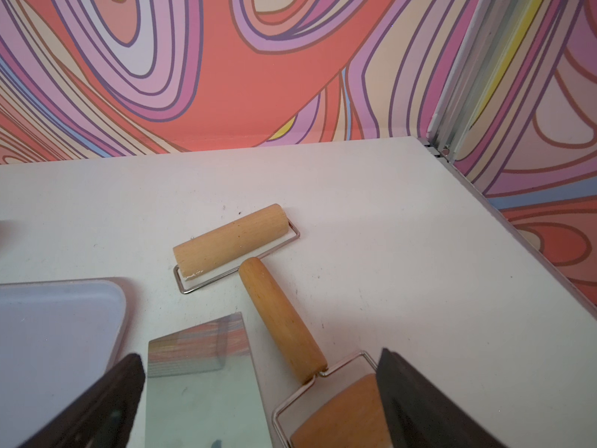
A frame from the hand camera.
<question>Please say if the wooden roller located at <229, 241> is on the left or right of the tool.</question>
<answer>Going by the photo, left.</answer>
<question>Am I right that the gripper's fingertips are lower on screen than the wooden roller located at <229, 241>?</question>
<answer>Yes.</answer>
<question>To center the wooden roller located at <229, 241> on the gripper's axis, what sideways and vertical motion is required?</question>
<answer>It's 3.4 centimetres to the left and 2.8 centimetres down.</answer>
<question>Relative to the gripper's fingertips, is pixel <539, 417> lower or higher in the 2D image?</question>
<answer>Pixel <539, 417> is lower in the 2D image.</answer>
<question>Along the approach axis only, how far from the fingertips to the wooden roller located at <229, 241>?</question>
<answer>Estimated 13.5 centimetres.</answer>
